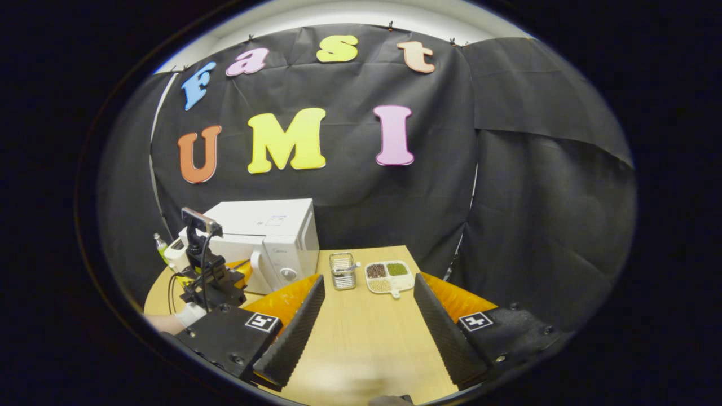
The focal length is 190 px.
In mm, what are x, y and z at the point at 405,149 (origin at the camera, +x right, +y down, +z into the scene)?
(179, -276, 702)

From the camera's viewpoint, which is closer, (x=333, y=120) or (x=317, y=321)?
(x=317, y=321)

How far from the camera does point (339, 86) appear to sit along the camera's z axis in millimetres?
592

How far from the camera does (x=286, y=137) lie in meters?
0.650

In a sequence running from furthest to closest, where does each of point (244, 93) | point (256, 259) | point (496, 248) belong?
point (496, 248), point (244, 93), point (256, 259)

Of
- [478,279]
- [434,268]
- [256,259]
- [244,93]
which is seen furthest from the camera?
[434,268]

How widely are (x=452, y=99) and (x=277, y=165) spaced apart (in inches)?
34.11

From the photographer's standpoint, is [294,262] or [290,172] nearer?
[294,262]

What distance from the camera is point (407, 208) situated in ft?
2.639

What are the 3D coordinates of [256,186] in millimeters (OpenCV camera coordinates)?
(-463, -102, 691)

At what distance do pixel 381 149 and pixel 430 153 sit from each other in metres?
0.218

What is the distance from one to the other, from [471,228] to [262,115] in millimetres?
1176

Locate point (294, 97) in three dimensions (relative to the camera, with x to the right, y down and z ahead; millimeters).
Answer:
(-289, -527, 588)

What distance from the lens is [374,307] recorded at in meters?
0.456

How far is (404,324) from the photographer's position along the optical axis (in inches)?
15.12

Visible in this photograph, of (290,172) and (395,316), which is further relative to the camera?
(290,172)

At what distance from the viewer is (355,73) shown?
57.0 cm

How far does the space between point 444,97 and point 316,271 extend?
3.315 feet

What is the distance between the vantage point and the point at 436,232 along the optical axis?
865 mm

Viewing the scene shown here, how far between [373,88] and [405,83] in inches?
6.06

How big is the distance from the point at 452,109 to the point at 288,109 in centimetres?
73.1

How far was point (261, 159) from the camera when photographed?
0.653 meters

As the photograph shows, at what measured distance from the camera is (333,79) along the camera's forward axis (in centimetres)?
57.5
